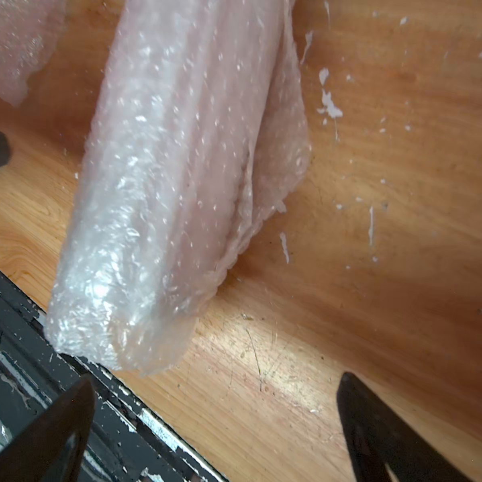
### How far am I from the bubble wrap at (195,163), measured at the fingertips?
Around 8.6 cm

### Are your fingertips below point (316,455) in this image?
No

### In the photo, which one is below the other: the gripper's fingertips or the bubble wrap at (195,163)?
The gripper's fingertips

